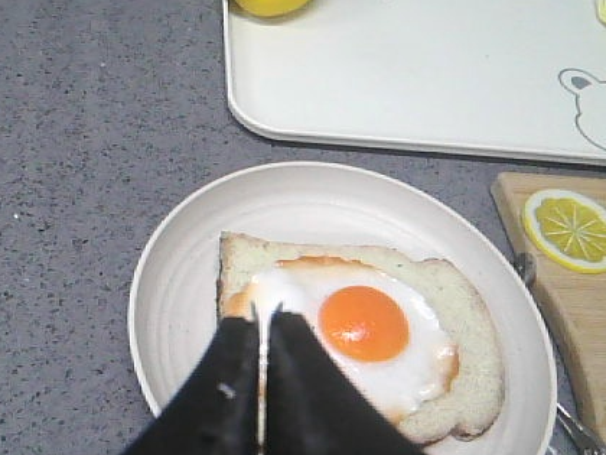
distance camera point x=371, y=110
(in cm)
47.3 cm

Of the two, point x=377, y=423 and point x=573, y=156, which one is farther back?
Point x=573, y=156

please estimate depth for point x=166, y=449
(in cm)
7.7 cm

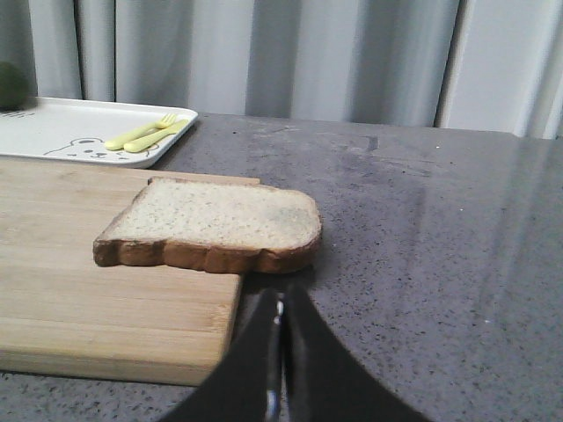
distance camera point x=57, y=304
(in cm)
22.9 cm

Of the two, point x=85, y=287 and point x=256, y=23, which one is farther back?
Point x=256, y=23

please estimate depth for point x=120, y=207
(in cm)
34.3 cm

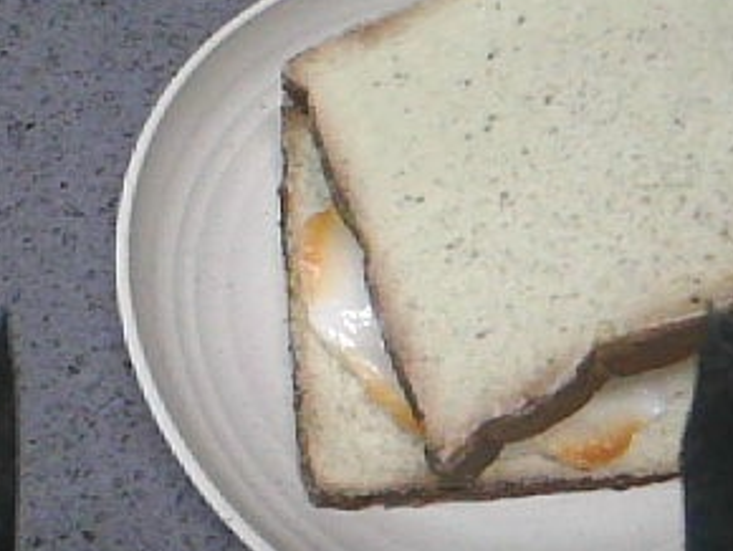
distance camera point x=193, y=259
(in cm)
31.7 cm

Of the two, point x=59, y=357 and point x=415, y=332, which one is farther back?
Point x=59, y=357

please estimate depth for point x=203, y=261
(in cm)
31.9 cm

